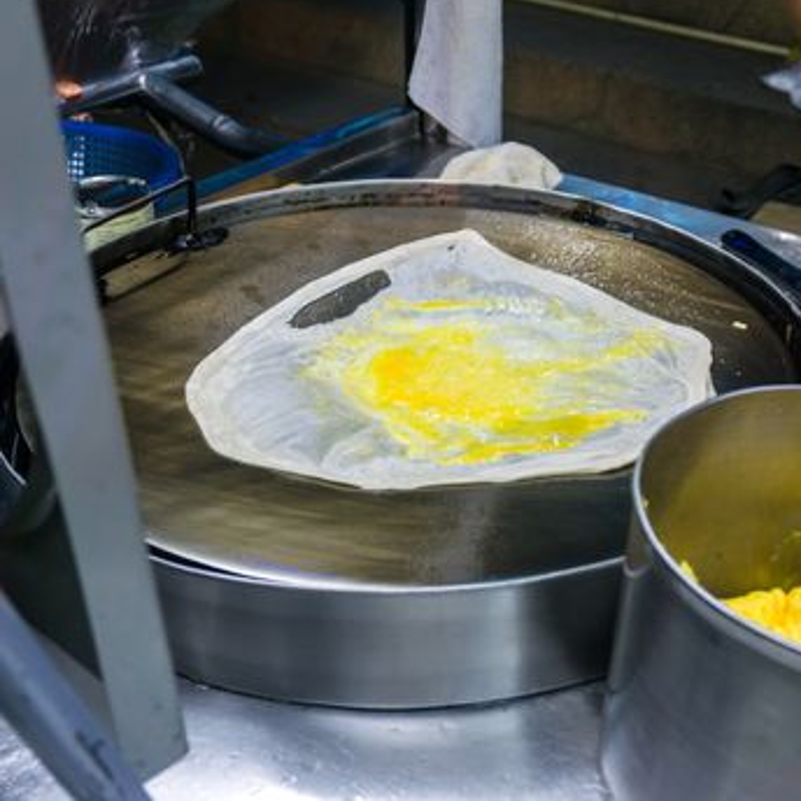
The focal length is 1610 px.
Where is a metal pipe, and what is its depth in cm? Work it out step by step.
Position in the image: (206, 117)
Endpoints: (138, 80), (273, 150)
Size in pixels = √((273 − 138)² + (150 − 80)²) = 152 px
Real size ≈ 17.8 cm
Depth = focal length × real size ÷ size in pixels = 1610 × 17.8 ÷ 152 = 188.5 cm
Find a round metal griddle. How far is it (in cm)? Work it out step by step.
Position in the image: (422, 546)
Endpoints: (157, 560), (785, 301)
Size in pixels = √((785 − 157)² + (560 − 301)²) = 679 px
Real size ≈ 47.0 cm
Depth = focal length × real size ÷ size in pixels = 1610 × 47.0 ÷ 679 = 111.4 cm
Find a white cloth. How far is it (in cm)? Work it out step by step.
Position in the image: (504, 166)
Endpoints: (445, 166), (560, 171)
Size in pixels = √((560 − 445)² + (171 − 166)²) = 115 px
Real size ≈ 11.0 cm
Depth = focal length × real size ÷ size in pixels = 1610 × 11.0 ÷ 115 = 154.0 cm
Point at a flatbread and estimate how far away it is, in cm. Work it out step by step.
Position in the image: (443, 376)
Endpoints: (187, 385), (709, 362)
Size in pixels = √((709 − 187)² + (385 − 362)²) = 523 px
Real size ≈ 41.0 cm
Depth = focal length × real size ÷ size in pixels = 1610 × 41.0 ÷ 523 = 126.2 cm
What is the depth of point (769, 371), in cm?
128.1
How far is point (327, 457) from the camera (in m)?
1.164
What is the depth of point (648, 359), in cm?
129.1
